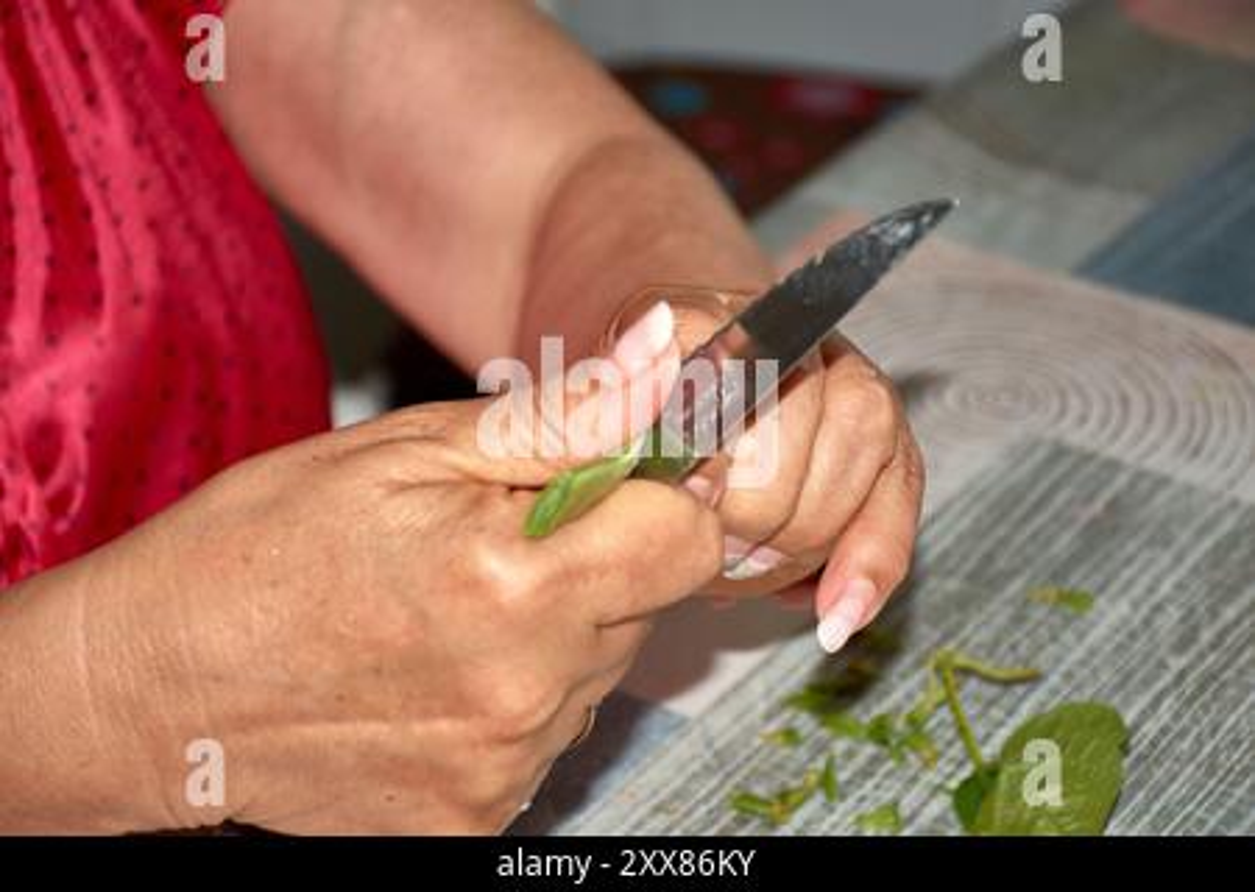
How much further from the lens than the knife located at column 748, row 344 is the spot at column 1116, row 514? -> 26.0cm more distance.
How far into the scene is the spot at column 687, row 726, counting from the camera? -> Looks like 98.9cm.
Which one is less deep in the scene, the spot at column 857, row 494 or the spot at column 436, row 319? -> The spot at column 857, row 494 is closer.
